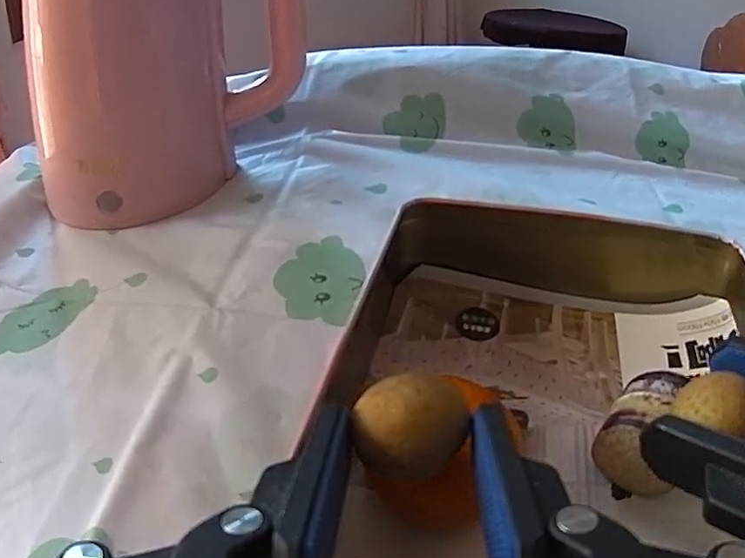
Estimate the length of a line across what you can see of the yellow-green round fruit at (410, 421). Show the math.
Actual span ~ 2.5 cm
Edge pixels: (410, 373), (410, 481)
Apparent span = 481 - 373 = 108 px
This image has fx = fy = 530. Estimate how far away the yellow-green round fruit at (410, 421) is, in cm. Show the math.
Distance = focal length * actual span / apparent span = 530 * 2.5 / 108 = 12.3 cm
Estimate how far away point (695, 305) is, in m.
0.22
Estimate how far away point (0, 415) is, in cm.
17.4
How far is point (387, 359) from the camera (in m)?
0.21
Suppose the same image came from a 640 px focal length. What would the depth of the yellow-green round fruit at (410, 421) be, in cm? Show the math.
Distance = focal length * actual span / apparent span = 640 * 2.5 / 108 = 14.8 cm
